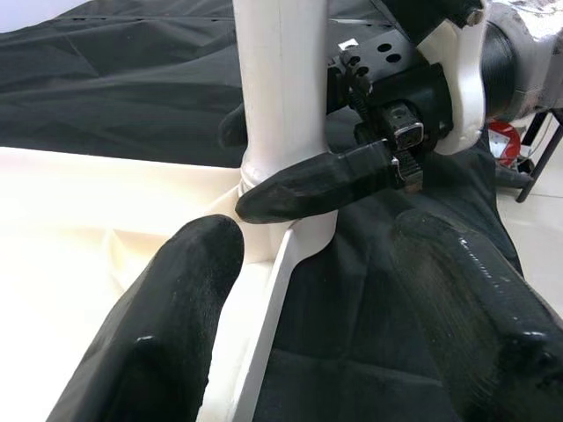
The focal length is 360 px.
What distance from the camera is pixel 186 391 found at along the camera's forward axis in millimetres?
63

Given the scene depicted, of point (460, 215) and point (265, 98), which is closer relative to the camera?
point (265, 98)

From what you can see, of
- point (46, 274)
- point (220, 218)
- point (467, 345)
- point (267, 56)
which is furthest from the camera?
point (46, 274)

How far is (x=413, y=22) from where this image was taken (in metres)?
0.134

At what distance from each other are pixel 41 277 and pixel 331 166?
0.192 metres

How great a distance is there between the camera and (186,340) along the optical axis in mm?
61

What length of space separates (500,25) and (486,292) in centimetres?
13.7

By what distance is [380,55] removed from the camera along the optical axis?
0.155 meters

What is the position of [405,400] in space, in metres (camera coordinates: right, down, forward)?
(0.053, 0.085, 0.155)

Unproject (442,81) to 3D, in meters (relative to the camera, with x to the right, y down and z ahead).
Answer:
(0.063, -0.052, 0.141)

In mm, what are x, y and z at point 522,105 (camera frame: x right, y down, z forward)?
(110, -49, 162)

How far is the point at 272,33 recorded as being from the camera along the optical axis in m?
0.136

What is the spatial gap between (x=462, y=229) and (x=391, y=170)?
0.069 meters

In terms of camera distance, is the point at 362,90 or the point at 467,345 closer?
the point at 467,345

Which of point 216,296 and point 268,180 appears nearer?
point 216,296

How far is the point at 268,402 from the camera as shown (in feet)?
0.518

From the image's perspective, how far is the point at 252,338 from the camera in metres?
0.141

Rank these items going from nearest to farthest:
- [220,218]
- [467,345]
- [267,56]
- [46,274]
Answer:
1. [467,345]
2. [220,218]
3. [267,56]
4. [46,274]

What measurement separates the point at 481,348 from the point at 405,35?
5.22 inches

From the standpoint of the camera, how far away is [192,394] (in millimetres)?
65

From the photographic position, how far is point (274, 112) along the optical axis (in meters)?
0.153

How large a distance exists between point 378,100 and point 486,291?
0.347 feet

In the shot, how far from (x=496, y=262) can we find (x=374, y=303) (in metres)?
0.131
